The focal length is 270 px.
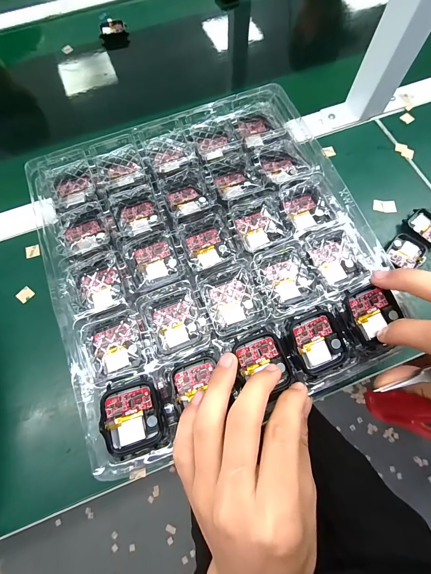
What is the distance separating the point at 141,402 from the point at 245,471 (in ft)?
0.275

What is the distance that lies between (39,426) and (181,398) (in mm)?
173

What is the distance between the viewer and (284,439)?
155mm

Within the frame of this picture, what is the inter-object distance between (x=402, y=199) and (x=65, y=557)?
3.916 ft

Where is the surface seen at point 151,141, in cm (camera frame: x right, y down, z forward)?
(-6.5, -14.8, 27.2)

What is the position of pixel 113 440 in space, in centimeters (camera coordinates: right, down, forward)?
(-6.9, 10.4, 18.2)

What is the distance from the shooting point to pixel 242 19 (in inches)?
23.71

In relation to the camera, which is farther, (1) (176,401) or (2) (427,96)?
(2) (427,96)

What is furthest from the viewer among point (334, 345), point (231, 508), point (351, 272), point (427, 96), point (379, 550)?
point (427, 96)

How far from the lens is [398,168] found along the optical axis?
1.165ft

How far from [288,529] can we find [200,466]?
5.6cm

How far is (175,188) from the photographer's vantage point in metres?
0.254

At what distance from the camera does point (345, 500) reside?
34.7cm

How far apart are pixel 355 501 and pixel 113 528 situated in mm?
798

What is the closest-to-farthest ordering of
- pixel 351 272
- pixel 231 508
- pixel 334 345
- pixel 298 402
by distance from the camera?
pixel 231 508 → pixel 298 402 → pixel 334 345 → pixel 351 272

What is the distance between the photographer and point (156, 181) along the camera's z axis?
254 millimetres

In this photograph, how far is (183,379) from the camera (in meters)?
0.197

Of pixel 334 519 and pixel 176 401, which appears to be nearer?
pixel 176 401

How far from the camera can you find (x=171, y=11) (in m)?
0.560

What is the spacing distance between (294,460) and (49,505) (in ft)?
0.791

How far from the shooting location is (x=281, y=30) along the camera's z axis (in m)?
1.096

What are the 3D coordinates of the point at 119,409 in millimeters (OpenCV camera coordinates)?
(-66, 84, 185)

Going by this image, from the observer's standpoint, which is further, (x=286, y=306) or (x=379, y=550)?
(x=379, y=550)
